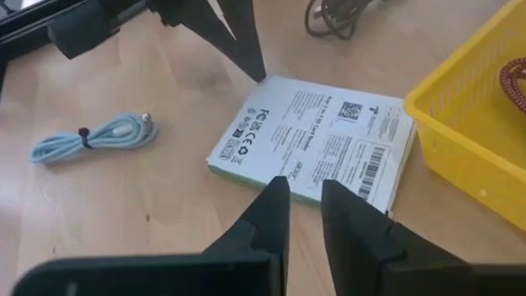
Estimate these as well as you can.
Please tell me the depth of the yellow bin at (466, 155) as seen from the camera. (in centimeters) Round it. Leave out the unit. 14
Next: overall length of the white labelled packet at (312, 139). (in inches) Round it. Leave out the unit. 5
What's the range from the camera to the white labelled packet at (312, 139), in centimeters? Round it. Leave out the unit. 21
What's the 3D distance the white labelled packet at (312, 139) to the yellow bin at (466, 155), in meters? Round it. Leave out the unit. 0.09
